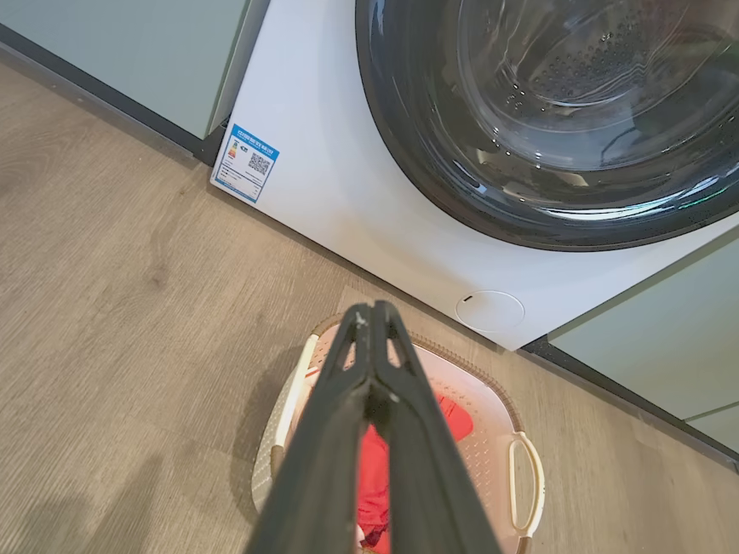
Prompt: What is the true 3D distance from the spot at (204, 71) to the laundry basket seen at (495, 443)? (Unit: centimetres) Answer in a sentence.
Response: The spot at (204, 71) and the laundry basket seen at (495, 443) sit about 58.7 centimetres from each other.

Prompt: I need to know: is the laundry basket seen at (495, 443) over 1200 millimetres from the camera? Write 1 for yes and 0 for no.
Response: 0

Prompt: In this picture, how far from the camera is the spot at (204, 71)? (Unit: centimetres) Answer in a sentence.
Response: In this image, the depth of the spot at (204, 71) is roughly 50.8 centimetres.

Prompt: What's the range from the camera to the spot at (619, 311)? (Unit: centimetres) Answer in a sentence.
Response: The z-distance from the camera to the spot at (619, 311) is 65.5 centimetres.

